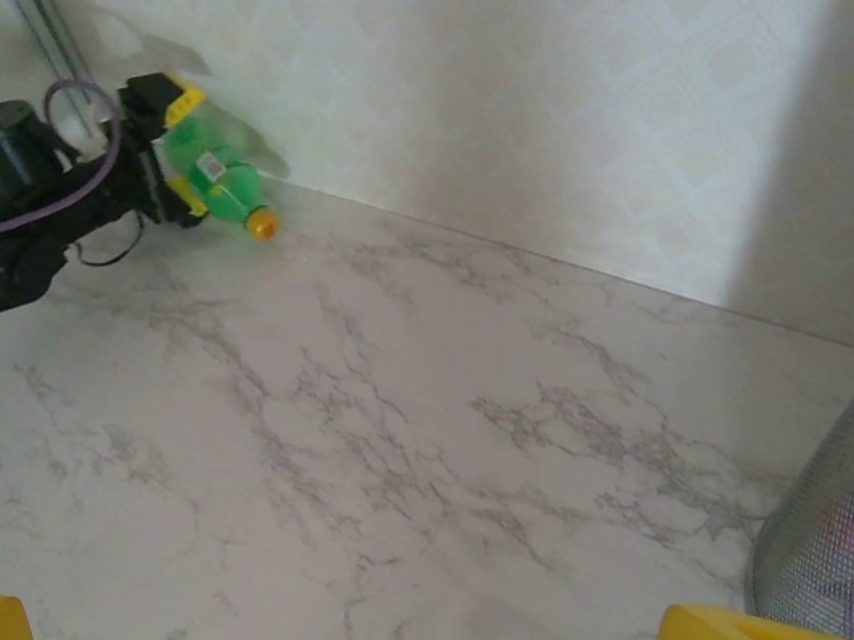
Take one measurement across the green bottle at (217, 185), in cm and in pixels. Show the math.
Actual size: about 5.9 cm
Edge pixels: (202, 200), (245, 161)
Size in the image = sqrt((245 - 202)^2 + (200 - 161)^2) = 58 px
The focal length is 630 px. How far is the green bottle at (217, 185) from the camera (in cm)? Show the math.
Distance = focal length * actual size / size in the image = 630 * 5.9 / 58 = 64.1 cm
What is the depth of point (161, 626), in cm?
43.4
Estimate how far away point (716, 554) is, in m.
0.395
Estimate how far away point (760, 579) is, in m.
0.352
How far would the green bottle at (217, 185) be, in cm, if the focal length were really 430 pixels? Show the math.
Distance = focal length * actual size / size in the image = 430 * 5.9 / 58 = 43.7 cm
